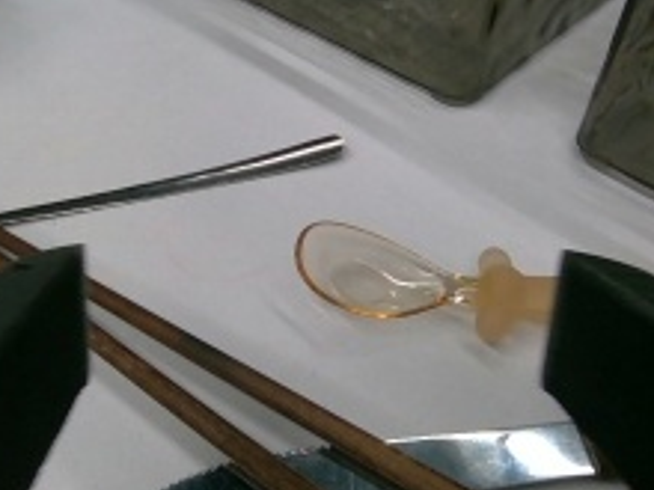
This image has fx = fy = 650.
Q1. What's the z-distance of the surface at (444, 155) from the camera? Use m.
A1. 0.221 metres

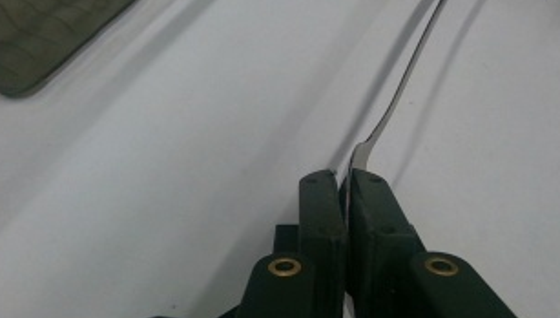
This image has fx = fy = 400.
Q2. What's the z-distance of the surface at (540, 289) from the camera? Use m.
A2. 0.124 metres

